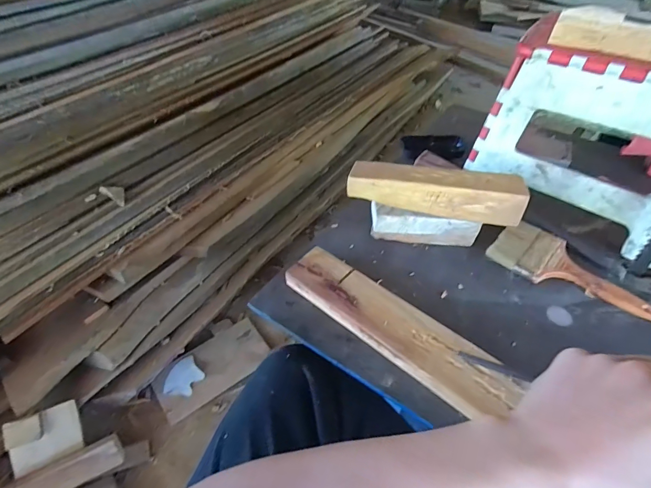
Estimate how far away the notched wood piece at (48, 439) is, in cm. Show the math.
Opposite edges: (7, 452), (81, 425)
True size ≈ 19.7 cm
Size in pixels = √((81 − 7)² + (452 − 425)²) = 79 px
Focal length ≈ 370 px
Distance = focal length × true size / size in pixels = 370 × 19.7 / 79 = 92.3 cm
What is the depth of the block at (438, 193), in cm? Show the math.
Opposite edges: (345, 185), (528, 204)
True size ≈ 22.8 cm
Size in pixels = √((528 − 345)² + (204 − 185)²) = 184 px
Distance = focal length × true size / size in pixels = 370 × 22.8 / 184 = 45.8 cm
